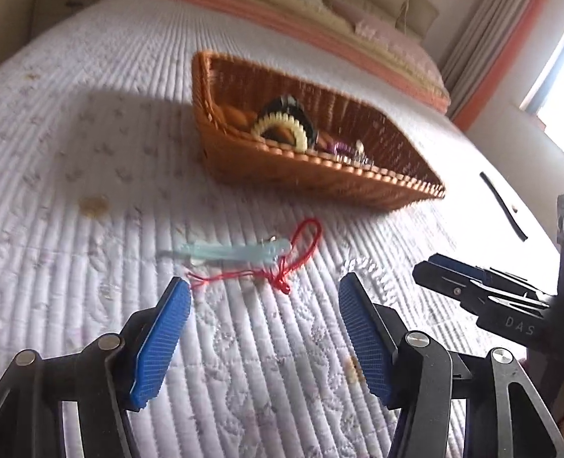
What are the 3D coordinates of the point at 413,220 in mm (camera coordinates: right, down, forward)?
(170, -9, 370)

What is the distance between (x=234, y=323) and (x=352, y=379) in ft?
0.285

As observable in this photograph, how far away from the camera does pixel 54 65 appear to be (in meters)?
0.258

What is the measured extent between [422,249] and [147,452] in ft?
1.079

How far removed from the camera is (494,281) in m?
0.211

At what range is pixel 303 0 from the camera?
3.091 feet

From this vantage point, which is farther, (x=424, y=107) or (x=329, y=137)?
(x=424, y=107)

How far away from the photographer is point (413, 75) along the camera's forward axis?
129.9cm

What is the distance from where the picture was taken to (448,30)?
176.1 cm

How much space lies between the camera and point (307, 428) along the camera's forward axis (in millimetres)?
147

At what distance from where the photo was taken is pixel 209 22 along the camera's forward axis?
67.5cm

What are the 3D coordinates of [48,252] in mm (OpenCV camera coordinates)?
(-137, 17, 142)

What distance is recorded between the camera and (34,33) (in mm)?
921

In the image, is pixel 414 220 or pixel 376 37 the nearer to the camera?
pixel 414 220

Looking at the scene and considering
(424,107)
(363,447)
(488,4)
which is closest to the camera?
(363,447)

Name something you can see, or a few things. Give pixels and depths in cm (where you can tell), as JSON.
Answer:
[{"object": "wicker basket", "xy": [366, 175], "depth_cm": 24.8}, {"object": "black strip", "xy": [502, 205], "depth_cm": 74.0}, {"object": "red cord bracelet", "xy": [292, 259]}, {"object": "pale blue charm", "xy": [232, 252], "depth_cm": 20.6}]

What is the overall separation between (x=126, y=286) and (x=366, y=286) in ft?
0.612

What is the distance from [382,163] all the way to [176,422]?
0.379 metres
